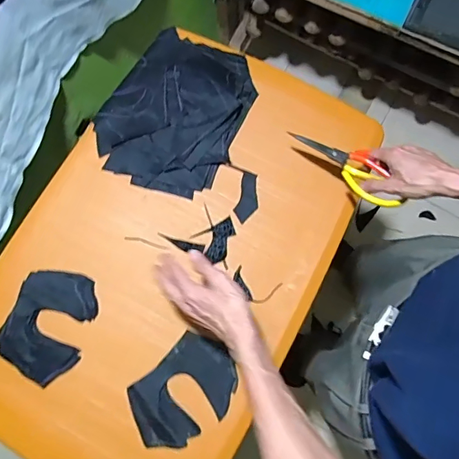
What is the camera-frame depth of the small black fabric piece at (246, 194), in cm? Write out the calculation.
Opposite edges: (254, 174), (241, 224)
True size across the view ≈ 9.1 cm
Size in pixels = √((254 − 241)² + (224 − 174)²) = 52 px
Focal length ≈ 440 px
Distance from the camera = focal length × true size ÷ size in pixels = 440 × 9.1 ÷ 52 = 77.0 cm
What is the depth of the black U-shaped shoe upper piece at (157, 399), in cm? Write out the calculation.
Opposite edges: (141, 441), (229, 354)
True size across the view ≈ 18.6 cm
Size in pixels = √((229 − 141)² + (441 − 354)²) = 124 px
Distance from the camera = focal length × true size ÷ size in pixels = 440 × 18.6 ÷ 124 = 66.0 cm
